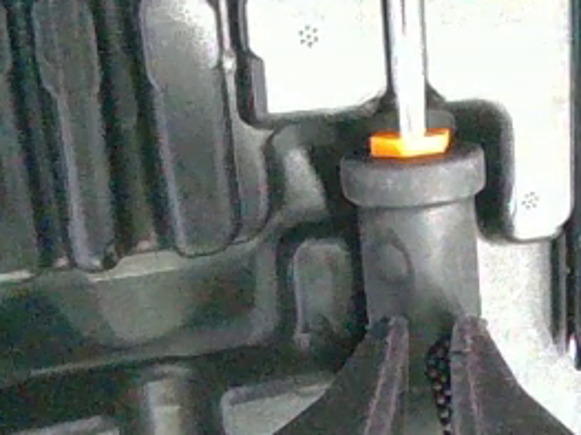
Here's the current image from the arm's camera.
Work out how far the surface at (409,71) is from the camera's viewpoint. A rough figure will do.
14 cm

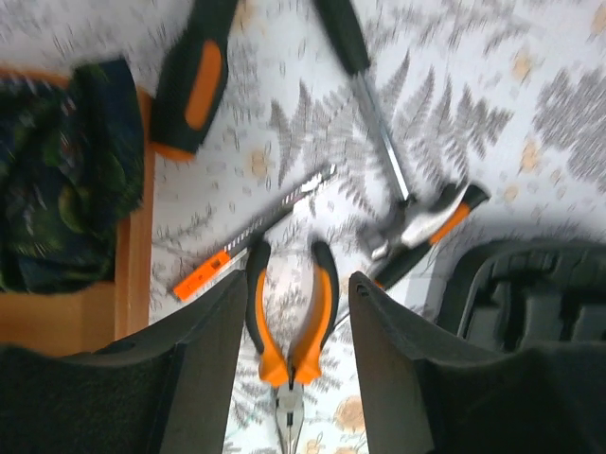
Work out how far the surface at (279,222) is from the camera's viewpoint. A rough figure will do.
22 cm

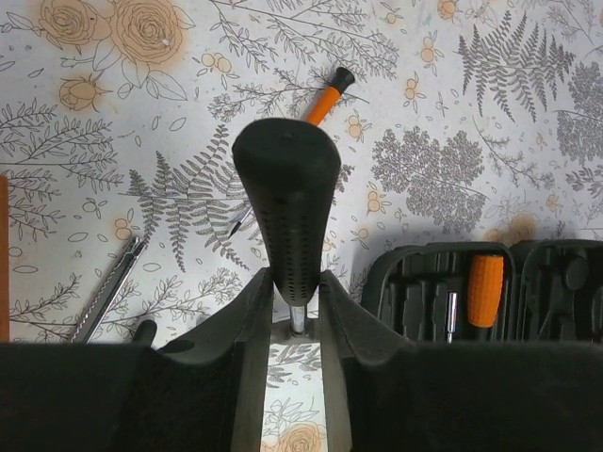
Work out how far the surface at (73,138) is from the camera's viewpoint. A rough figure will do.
21 cm

